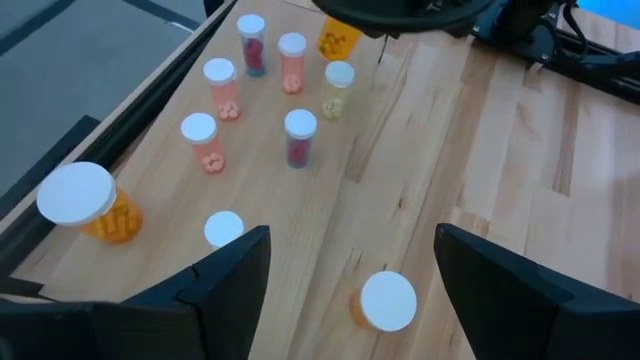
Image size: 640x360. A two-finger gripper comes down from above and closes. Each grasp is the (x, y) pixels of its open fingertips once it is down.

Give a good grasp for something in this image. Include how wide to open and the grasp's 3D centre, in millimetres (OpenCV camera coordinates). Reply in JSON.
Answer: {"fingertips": [[364, 267], [394, 343]], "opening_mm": 67, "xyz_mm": [48, 105, 281]}

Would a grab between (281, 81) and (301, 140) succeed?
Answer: No

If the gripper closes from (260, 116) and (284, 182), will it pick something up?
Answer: No

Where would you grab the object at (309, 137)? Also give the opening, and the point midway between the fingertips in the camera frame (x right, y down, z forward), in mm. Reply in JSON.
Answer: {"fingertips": [[273, 139], [324, 144]], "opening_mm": 47, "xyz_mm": [-22, -37, 295]}

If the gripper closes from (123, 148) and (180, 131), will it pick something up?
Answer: No

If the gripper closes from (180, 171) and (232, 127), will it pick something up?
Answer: Yes

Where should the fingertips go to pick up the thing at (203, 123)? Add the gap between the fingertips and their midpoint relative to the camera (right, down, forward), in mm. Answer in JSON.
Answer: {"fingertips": [[178, 155], [233, 138]], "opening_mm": 48, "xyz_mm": [-102, -32, 283]}

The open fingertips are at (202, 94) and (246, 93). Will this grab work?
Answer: Yes

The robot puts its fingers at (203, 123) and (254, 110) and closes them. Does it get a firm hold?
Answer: No

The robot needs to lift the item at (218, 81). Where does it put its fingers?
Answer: [[198, 95], [249, 88]]

